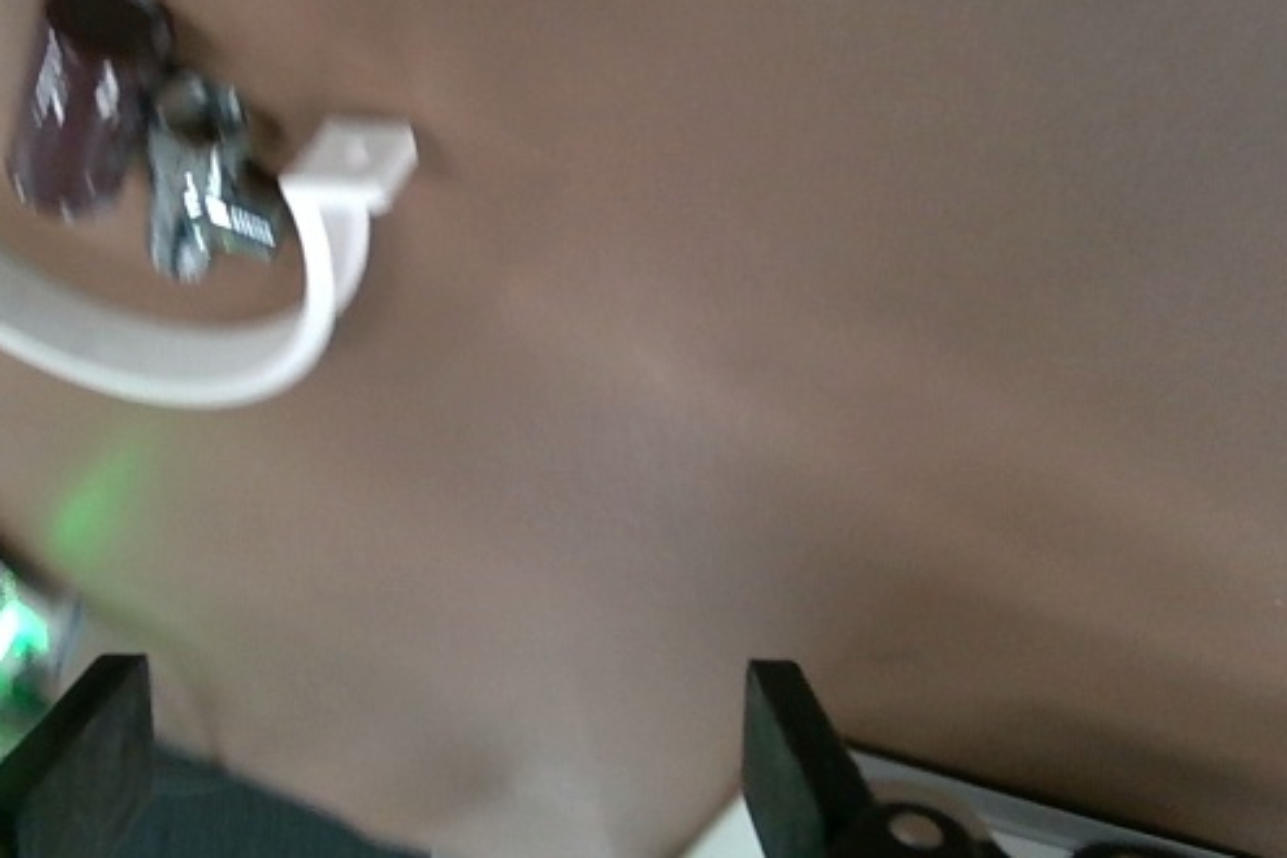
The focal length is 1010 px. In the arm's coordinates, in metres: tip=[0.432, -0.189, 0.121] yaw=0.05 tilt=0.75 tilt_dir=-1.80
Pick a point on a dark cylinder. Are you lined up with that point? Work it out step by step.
Dark cylinder: at (87, 87)
Where the gripper would land, going straight down: (595, 211)
Error right in the picture ≈ -0.113 m
Error up in the picture ≈ 0.037 m
Picture right, in the arm's axes = (cos(yaw), sin(yaw)) = (cos(0.05), sin(0.05)) = (0.999, 0.050)
Picture up, in the arm's axes = (-sin(yaw), cos(yaw)) = (-0.050, 0.999)
Move = error right * picture right + error up * picture up = -0.113 * (0.999, 0.050) + 0.037 * (-0.050, 0.999) = (-0.115, 0.031) m
Target = tip + move = (0.432, -0.189) + (-0.115, 0.031) = (0.317, -0.158) m
Distance to move = sqrt((-0.115)^2 + 0.031^2) = 0.119 m
Lined up (within 0.02 m)? 0.119 >= 0.02, so no
